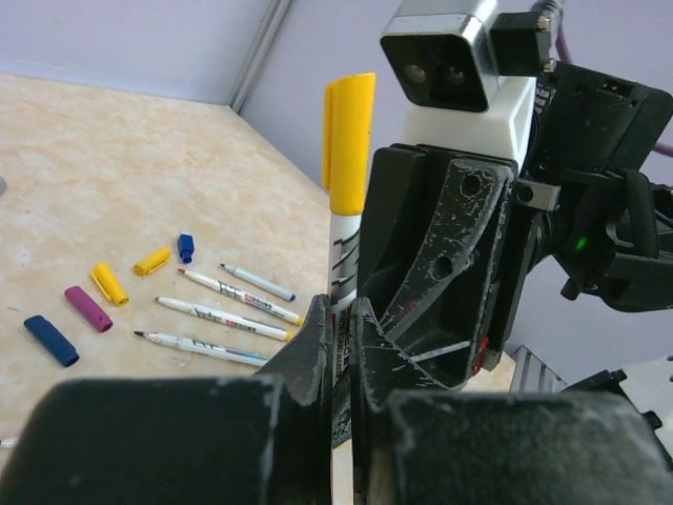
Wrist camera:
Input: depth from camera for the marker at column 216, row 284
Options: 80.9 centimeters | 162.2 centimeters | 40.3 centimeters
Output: 40.3 centimeters
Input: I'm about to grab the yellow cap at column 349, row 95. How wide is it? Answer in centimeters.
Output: 1.4 centimeters.
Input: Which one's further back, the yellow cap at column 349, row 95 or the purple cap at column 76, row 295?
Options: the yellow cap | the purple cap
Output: the purple cap
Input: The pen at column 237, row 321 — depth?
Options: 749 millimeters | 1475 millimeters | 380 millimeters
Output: 380 millimeters
